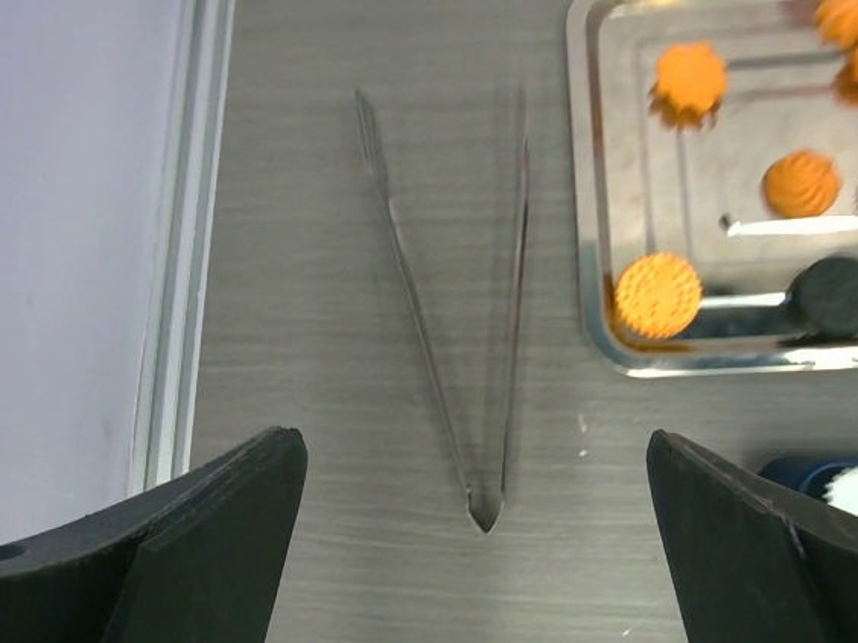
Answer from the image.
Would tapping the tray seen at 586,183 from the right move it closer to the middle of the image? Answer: yes
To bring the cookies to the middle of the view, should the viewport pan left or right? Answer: right
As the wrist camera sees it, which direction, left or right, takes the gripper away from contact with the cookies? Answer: left
